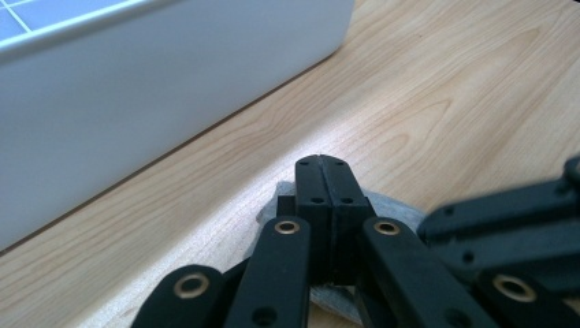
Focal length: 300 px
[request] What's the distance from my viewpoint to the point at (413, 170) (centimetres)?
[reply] Roughly 16.0 cm.
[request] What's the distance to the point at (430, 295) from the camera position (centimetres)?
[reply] Maybe 5.0 cm.
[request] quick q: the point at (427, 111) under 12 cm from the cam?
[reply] No.
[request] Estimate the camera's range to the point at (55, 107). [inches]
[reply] It's roughly 3.9 in from the lens.
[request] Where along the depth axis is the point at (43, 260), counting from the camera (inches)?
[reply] Approximately 4.8 in.
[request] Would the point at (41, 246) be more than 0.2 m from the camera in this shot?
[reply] No.
